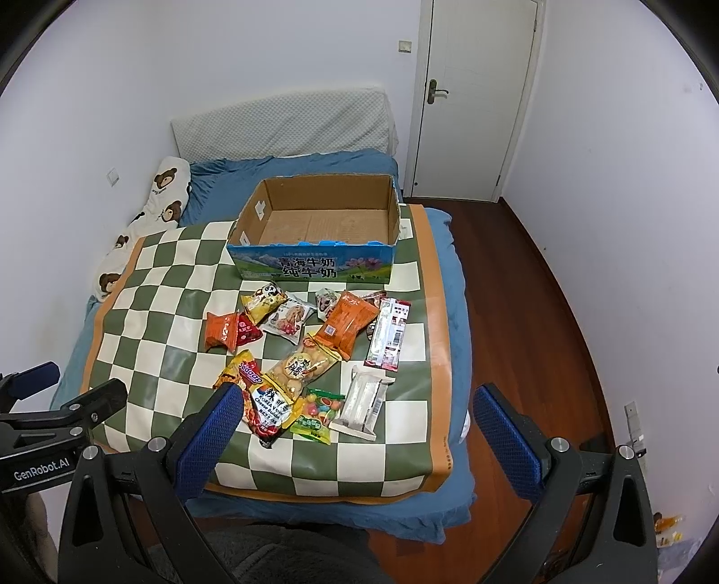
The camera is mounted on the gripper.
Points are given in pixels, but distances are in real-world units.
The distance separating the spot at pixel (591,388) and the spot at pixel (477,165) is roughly one hundred eighty-five centimetres.
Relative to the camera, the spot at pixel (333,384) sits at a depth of forty-seven centimetres.
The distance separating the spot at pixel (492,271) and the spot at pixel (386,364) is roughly one hundred fifty centimetres.
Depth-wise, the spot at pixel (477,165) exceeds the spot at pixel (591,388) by seventy-two centimetres.
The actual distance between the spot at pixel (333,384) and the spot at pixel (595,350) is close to one hundred sixty-five centimetres.
